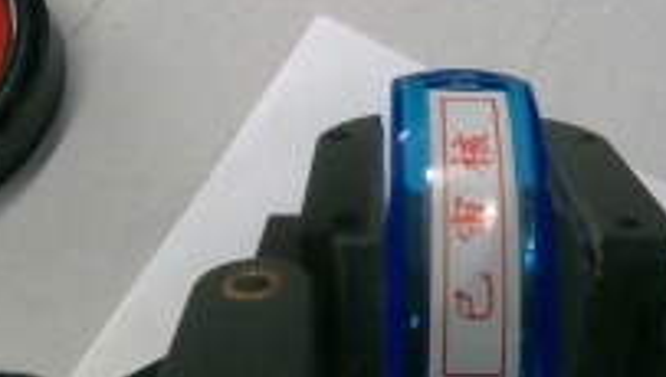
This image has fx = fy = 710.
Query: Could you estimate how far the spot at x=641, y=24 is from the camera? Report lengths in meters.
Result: It's 0.164 m away.
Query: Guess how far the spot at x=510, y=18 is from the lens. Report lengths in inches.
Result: About 6.5 in.
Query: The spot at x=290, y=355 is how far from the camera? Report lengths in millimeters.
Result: The spot at x=290, y=355 sits about 67 mm away.
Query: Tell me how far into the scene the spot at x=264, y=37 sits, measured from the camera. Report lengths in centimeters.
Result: The depth is 16.1 cm.
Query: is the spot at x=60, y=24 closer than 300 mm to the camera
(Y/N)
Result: Y.
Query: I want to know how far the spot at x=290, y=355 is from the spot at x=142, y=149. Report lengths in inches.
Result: Around 3.6 in.
